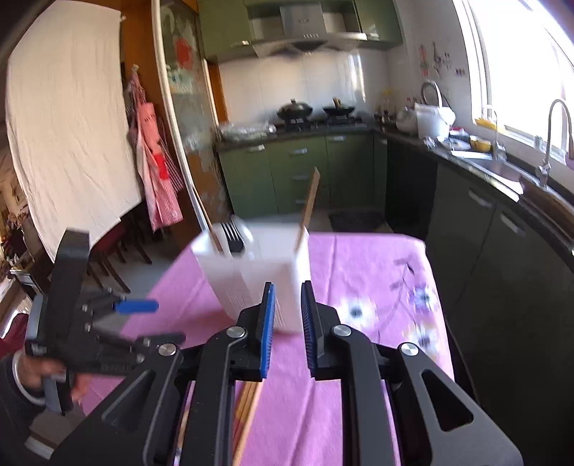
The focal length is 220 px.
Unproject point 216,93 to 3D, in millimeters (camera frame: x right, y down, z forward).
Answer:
(-651, -1363, 1701)

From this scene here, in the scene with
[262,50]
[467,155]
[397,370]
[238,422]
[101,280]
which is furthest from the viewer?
[101,280]

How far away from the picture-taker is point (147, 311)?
232 millimetres

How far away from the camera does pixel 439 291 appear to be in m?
0.931

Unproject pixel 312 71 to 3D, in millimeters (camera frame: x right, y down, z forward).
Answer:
(267, -1629, 1716)

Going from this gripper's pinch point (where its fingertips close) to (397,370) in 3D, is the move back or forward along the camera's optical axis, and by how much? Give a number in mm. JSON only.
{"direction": "back", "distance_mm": 69}

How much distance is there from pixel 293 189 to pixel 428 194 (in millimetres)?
1147

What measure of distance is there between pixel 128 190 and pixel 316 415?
1363 millimetres

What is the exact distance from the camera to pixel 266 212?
79.37 inches

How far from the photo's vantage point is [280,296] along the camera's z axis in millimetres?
263

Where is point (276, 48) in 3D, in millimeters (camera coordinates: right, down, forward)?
(-81, -1658, 1425)

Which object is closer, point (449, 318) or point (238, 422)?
point (238, 422)

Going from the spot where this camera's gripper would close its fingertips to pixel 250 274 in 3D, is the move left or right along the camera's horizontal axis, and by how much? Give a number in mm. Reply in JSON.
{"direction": "left", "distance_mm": 41}

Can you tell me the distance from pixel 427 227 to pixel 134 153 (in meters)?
1.770

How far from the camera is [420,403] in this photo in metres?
0.041

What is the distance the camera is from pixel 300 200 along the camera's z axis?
6.349 feet

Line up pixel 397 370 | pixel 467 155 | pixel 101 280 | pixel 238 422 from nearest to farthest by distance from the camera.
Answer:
pixel 397 370 → pixel 238 422 → pixel 467 155 → pixel 101 280

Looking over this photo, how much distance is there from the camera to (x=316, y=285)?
39.9cm

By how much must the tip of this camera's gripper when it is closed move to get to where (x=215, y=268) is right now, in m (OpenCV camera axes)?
(-0.088, 0.004, 0.136)

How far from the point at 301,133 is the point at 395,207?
918 millimetres

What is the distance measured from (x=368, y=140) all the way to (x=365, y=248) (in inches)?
58.23

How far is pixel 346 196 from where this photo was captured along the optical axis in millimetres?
1901

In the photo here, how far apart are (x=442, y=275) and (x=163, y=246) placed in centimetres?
232.0

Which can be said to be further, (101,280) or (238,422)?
(101,280)

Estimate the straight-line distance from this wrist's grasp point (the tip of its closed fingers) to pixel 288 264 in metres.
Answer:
0.097

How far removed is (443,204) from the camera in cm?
83.1
